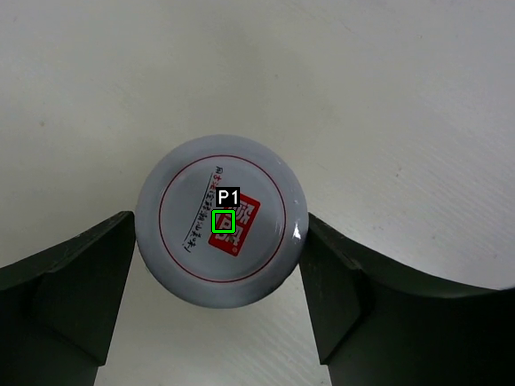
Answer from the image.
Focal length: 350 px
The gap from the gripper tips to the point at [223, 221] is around 3.0 cm.
